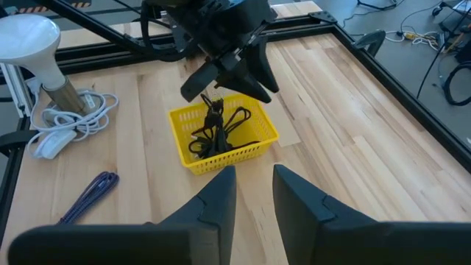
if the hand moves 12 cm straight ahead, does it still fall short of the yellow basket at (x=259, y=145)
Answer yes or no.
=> yes
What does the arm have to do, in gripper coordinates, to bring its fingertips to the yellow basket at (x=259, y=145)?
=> 2.8 cm to the right, 8.8 cm down, 23.7 cm forward
